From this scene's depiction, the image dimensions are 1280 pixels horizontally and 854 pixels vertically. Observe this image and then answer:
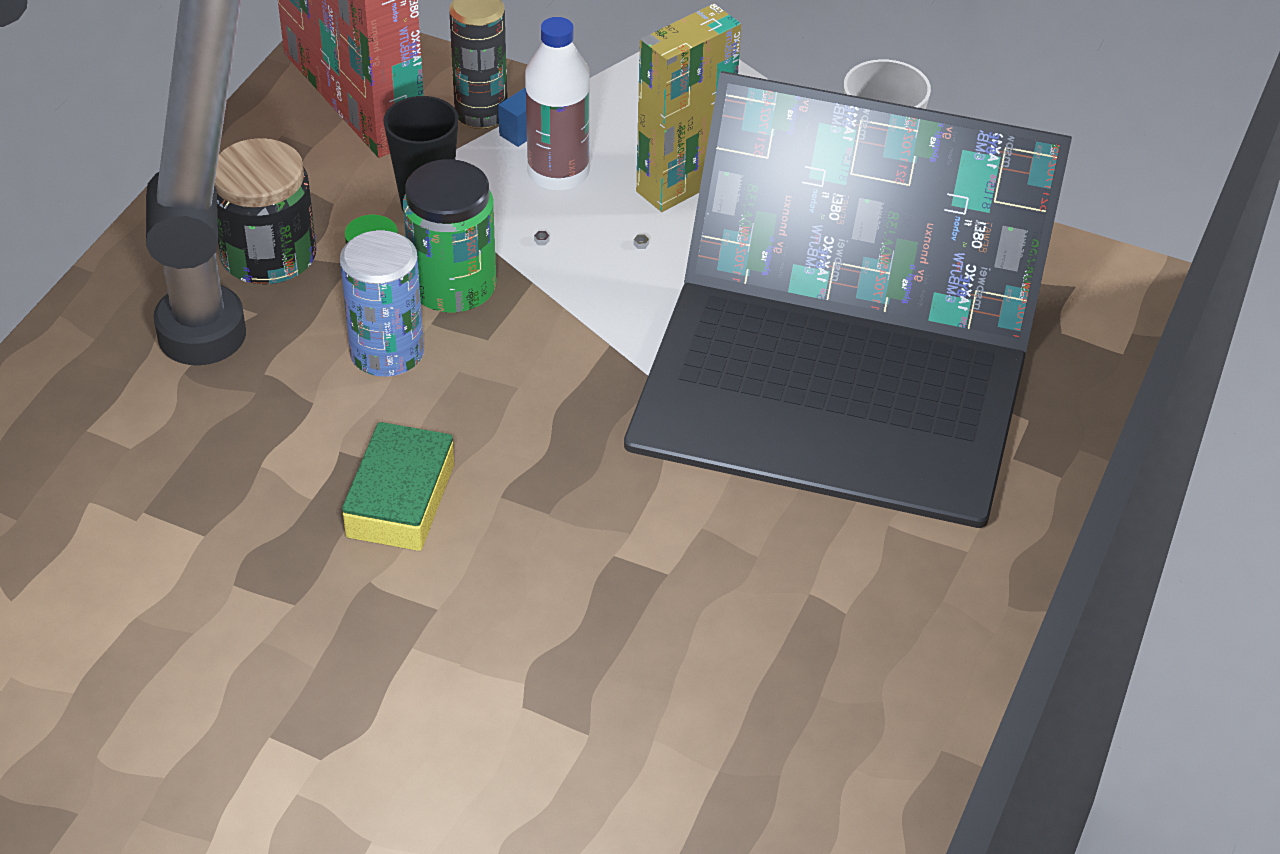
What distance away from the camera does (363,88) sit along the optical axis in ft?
7.017

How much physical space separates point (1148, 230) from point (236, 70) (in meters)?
1.507

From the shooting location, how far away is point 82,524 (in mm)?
1854

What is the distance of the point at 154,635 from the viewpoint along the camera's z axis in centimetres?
177.6

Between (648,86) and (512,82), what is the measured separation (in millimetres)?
263

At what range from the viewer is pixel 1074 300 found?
81.21 inches

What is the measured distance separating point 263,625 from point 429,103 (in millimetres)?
561

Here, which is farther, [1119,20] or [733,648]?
[1119,20]

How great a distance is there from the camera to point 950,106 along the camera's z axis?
366.8cm

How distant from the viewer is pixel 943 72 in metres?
3.729

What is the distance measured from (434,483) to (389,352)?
6.41 inches

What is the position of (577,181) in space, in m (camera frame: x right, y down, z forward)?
(-0.060, -0.238, 2.155)

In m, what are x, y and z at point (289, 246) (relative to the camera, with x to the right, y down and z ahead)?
(-0.319, -0.164, 2.026)

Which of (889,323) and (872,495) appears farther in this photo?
(889,323)

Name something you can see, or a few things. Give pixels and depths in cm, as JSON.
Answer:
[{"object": "laptop", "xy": [855, 299], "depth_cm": 202.1}, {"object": "can", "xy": [478, 60], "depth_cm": 214.9}]

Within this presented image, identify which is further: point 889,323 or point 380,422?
point 889,323

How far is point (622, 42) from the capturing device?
376.9 centimetres

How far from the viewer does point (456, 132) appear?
206.1 centimetres
